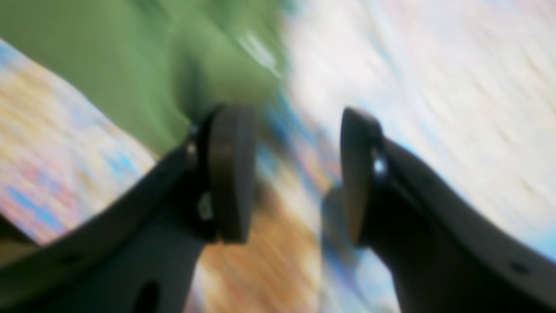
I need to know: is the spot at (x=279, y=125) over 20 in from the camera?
No
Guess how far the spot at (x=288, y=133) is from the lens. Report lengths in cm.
21.6 cm
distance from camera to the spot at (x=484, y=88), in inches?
7.1 in
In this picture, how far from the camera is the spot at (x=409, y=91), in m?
0.193 m
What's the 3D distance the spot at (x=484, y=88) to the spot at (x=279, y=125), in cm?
12.3 cm
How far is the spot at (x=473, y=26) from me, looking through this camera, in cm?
18.4 cm
